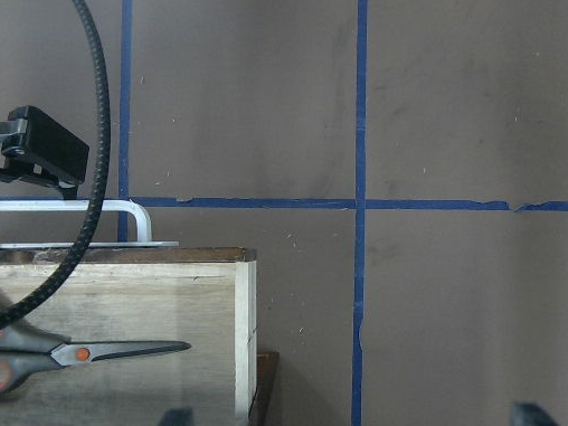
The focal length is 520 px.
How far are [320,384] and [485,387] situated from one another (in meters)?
0.172

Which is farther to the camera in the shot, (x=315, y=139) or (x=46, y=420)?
(x=315, y=139)

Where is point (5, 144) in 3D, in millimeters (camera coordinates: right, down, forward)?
(-166, -40, 318)

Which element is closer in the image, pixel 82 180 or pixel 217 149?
pixel 82 180

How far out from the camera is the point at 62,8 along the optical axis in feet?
1.811

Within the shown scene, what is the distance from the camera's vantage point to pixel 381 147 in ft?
1.755

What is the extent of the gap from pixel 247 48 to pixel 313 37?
0.069 meters

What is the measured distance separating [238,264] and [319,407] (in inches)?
9.19

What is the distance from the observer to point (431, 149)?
533mm

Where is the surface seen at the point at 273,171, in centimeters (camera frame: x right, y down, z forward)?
(-1.1, -4.3, 53.9)

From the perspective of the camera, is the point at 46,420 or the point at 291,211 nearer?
the point at 46,420

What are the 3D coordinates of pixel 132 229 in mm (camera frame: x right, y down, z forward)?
(-156, 18, 543)

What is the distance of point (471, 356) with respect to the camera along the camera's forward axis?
52.6 cm

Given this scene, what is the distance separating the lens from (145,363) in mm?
411

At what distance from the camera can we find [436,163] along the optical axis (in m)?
0.532

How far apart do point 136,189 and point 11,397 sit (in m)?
0.223

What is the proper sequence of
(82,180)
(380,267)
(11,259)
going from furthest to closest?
(380,267)
(11,259)
(82,180)

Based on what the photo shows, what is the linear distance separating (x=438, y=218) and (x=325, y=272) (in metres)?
0.129

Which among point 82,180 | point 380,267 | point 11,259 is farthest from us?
point 380,267

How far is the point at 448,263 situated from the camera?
1.736ft

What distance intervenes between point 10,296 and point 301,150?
293mm

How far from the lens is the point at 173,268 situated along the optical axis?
406 millimetres

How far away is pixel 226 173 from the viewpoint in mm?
541
